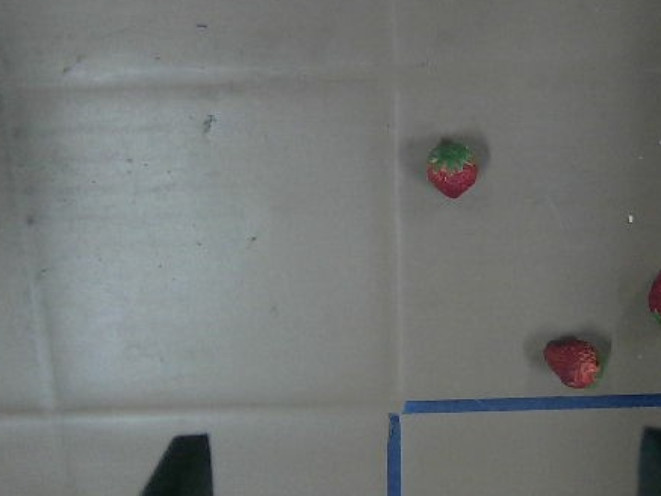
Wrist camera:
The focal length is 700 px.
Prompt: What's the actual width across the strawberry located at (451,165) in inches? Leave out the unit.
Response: 1.3

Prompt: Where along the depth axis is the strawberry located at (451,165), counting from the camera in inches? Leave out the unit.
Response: 17.2

